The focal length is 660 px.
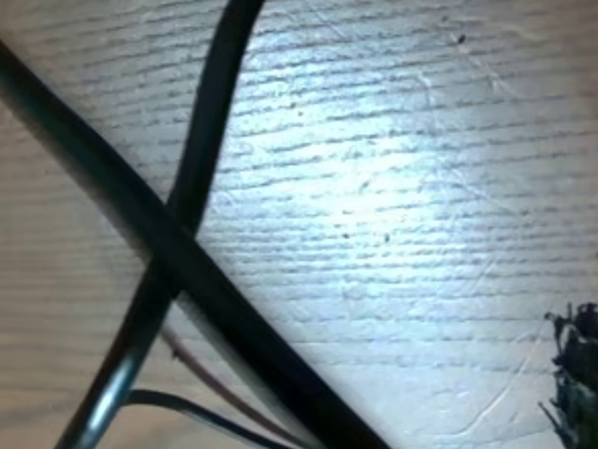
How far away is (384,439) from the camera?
23.2 centimetres

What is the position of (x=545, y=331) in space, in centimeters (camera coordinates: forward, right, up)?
(19.5, 6.8, -2.9)

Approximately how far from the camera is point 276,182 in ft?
0.565

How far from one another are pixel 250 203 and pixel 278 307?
0.038 metres

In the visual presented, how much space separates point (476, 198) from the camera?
17.0 cm

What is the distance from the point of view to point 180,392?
0.228 meters

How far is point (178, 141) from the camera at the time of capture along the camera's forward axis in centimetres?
16.7

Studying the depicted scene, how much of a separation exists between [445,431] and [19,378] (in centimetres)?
14.7

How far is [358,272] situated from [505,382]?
0.060m

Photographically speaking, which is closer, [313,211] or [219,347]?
[313,211]

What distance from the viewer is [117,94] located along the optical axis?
160 mm

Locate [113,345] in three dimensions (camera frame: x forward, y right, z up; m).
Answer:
(0.217, -0.061, -0.040)

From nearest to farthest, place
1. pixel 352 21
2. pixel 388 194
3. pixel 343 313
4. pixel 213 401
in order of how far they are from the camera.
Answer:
1. pixel 352 21
2. pixel 388 194
3. pixel 343 313
4. pixel 213 401

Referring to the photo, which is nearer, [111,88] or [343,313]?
[111,88]

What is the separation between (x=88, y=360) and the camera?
22.3cm

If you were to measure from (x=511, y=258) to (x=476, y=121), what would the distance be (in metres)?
0.043

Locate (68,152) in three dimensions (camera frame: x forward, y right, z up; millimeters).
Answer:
(171, -62, 19)

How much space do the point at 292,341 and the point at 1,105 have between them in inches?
4.32

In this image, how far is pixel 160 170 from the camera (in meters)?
0.173

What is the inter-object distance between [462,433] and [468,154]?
10.6cm

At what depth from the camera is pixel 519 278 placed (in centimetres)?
18.5

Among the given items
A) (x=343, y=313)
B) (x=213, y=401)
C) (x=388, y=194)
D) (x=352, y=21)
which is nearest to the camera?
(x=352, y=21)
